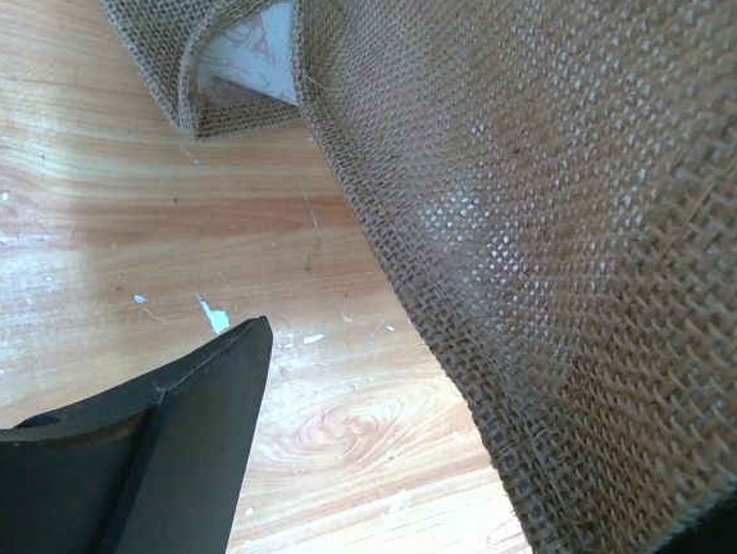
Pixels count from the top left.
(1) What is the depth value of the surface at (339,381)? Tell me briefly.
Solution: In camera coordinates, the surface at (339,381) has a depth of 22.5 cm.
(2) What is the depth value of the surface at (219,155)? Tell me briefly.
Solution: In camera coordinates, the surface at (219,155) has a depth of 18.8 cm.
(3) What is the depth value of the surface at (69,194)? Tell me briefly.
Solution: In camera coordinates, the surface at (69,194) has a depth of 16.8 cm.
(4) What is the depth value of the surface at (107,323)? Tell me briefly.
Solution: In camera coordinates, the surface at (107,323) has a depth of 17.9 cm.
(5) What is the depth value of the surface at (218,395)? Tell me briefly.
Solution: In camera coordinates, the surface at (218,395) has a depth of 10.9 cm.
